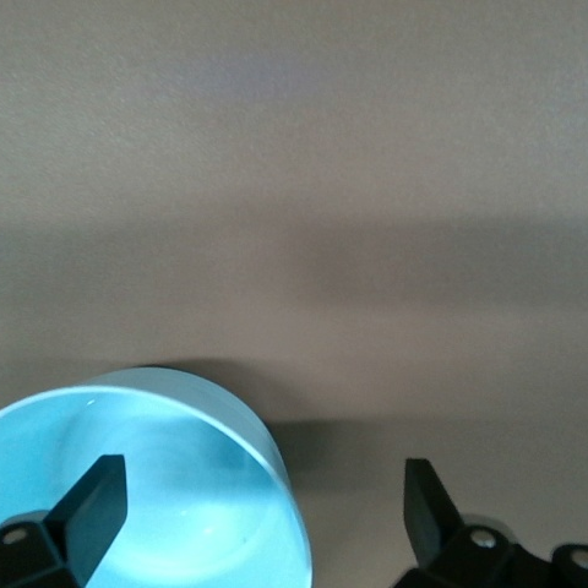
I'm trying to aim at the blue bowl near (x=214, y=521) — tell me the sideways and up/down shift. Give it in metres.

Left 0.024 metres and down 0.035 metres.

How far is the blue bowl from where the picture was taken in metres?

Approx. 0.192 metres.

